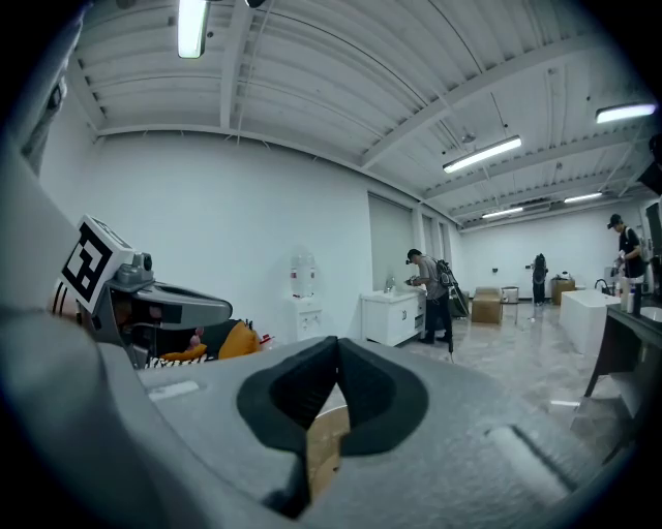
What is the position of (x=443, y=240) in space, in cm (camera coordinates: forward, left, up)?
(418.3, -334.9, 59.6)

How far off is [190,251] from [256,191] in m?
0.959

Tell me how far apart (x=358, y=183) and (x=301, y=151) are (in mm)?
1017

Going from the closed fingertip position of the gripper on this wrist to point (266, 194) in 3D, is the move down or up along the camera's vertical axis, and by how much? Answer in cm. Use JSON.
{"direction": "up", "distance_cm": 81.4}

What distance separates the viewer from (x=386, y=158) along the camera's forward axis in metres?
2.222

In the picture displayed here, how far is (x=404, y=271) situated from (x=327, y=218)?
2.012m

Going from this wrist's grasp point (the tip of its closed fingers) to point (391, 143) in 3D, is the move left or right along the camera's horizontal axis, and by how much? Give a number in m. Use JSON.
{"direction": "right", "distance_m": 0.756}

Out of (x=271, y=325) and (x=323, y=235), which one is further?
(x=323, y=235)

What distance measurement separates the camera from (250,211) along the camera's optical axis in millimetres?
1579

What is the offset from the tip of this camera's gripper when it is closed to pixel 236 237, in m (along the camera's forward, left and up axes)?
(1.384, 1.012, 0.292)

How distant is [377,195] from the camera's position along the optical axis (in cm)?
279.4

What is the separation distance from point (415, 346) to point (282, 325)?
189.3 centimetres

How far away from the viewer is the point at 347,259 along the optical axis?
214.2cm

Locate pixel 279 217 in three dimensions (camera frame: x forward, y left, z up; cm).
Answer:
(173.7, 62.0, 49.3)

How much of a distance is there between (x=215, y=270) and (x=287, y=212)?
3.332 feet

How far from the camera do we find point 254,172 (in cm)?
161.9

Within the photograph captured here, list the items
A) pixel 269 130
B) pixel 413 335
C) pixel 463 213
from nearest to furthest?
pixel 269 130
pixel 413 335
pixel 463 213

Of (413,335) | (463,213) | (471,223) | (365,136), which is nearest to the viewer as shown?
(365,136)

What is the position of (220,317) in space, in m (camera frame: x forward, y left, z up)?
(0.149, 0.126, -0.065)

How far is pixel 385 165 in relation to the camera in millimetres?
2405

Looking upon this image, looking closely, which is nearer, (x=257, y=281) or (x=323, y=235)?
(x=257, y=281)

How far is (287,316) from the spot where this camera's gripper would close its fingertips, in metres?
1.750

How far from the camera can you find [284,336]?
163.8cm

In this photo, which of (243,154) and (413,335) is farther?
(413,335)

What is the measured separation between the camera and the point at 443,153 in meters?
1.902

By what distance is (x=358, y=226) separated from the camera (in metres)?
2.297

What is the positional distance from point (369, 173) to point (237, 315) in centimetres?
270.3
